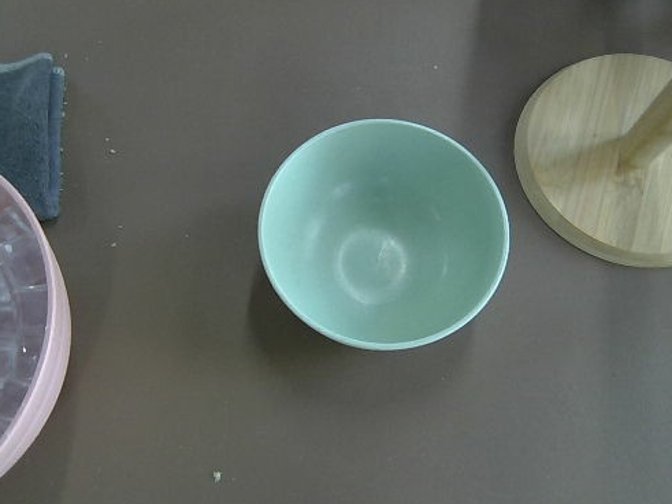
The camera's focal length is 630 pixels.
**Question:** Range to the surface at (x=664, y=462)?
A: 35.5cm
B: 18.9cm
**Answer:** A

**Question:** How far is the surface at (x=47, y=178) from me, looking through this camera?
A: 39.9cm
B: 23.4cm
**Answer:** A

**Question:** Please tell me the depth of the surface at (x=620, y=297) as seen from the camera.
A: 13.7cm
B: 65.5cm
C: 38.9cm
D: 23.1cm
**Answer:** C

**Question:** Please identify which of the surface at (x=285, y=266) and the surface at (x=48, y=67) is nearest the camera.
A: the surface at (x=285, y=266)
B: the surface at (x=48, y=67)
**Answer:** A

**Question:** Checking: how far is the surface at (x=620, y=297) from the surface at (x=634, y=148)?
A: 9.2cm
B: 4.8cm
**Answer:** A

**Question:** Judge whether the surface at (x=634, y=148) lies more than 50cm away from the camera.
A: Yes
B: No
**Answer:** B

